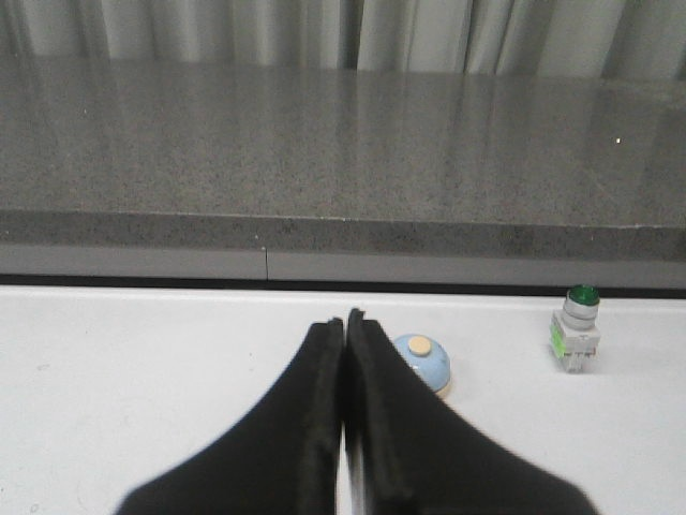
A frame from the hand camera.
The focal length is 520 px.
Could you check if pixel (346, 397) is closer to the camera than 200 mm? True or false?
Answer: true
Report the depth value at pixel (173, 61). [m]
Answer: 1.068 m
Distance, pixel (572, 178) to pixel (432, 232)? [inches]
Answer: 8.4 in
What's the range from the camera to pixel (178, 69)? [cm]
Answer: 101.6 cm
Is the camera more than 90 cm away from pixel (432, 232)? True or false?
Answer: false
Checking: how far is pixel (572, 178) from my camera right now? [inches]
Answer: 24.4 in
